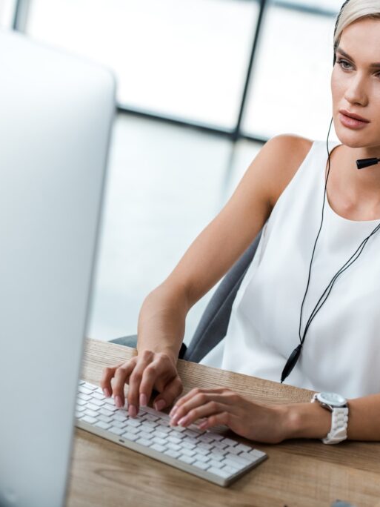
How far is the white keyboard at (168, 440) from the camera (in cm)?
101.5
